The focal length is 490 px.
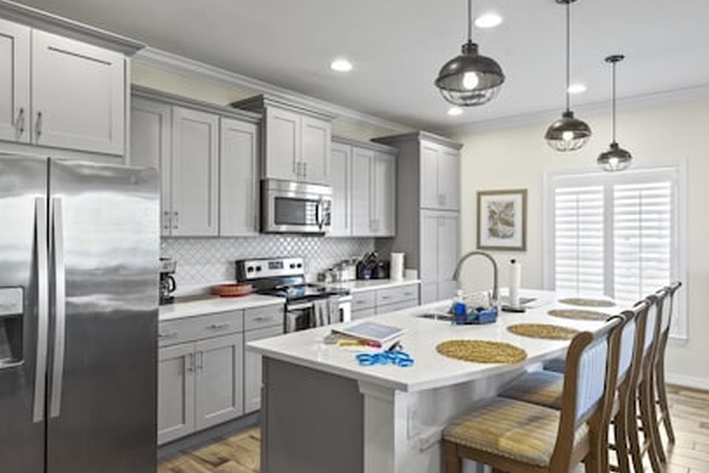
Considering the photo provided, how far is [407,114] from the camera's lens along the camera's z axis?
17.6ft

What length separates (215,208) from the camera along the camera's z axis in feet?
12.1

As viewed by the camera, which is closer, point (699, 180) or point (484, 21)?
point (484, 21)

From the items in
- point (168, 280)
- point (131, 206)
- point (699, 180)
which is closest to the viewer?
point (131, 206)

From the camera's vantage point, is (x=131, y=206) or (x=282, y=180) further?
(x=282, y=180)

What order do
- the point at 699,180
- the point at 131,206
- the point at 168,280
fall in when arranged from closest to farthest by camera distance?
the point at 131,206 → the point at 168,280 → the point at 699,180

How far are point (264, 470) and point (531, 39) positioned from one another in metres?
3.02

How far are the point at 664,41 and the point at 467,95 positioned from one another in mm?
2241

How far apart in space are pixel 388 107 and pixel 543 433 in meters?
3.90

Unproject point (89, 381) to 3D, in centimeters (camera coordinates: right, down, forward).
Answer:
(-123, 67, 231)

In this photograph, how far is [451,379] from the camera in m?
1.66

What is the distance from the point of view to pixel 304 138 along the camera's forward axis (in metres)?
4.31

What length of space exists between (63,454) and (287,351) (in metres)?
1.19

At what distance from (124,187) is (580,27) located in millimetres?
2846

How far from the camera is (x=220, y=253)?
407cm

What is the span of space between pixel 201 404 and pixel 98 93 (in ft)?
6.53

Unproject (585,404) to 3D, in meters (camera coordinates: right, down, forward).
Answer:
(0.82, 0.59, 1.74)

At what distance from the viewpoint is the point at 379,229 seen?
5321mm

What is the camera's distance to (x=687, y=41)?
128 inches

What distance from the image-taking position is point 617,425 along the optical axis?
2.35m

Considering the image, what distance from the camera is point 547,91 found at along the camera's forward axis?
4.43 metres

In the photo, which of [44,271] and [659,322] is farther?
[659,322]

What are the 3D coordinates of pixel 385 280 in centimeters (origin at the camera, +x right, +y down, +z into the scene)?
(33, 46, 529)
